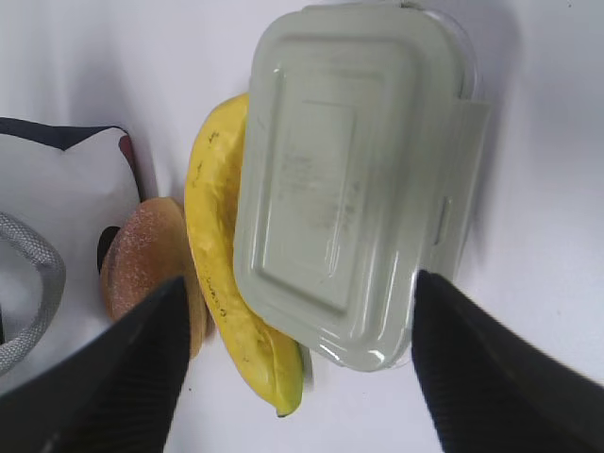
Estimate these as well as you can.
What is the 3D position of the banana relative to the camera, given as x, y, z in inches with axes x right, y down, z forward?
(-1.9, 1.1, 10.8)
